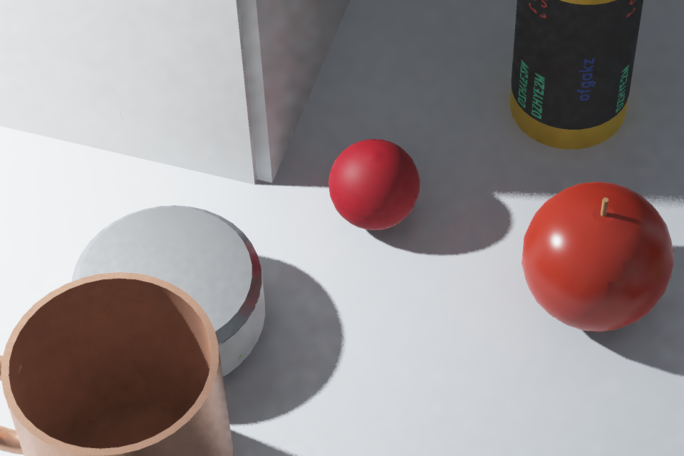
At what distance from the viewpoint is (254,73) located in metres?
0.817

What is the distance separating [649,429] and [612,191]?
0.105 metres

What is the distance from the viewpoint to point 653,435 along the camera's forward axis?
2.581 feet

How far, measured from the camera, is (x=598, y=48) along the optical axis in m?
0.829

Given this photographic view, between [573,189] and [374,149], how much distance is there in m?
0.095

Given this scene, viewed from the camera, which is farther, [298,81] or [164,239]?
[298,81]

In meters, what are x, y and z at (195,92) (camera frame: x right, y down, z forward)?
(-0.068, -0.063, 0.834)

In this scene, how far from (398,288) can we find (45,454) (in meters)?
0.213

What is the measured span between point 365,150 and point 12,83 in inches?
6.98

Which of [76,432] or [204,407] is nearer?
[204,407]

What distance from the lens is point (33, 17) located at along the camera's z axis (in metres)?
0.828

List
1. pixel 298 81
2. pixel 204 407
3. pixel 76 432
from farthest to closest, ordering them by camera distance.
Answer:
pixel 298 81 → pixel 76 432 → pixel 204 407

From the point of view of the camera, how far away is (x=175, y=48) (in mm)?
814

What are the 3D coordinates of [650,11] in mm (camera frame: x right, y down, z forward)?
(161, -112, 940)

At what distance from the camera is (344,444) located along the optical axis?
31.02 inches

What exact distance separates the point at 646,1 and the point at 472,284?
20.5 centimetres

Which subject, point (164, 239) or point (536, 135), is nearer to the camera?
point (164, 239)

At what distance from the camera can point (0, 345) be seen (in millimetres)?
824

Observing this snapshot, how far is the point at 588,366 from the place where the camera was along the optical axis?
80.9 centimetres

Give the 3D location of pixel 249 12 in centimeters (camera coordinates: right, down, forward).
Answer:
(-4.0, -9.4, 78.5)

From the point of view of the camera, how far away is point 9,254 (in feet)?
2.805

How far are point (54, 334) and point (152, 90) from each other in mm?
157

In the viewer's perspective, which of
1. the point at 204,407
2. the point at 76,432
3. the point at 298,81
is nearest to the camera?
the point at 204,407
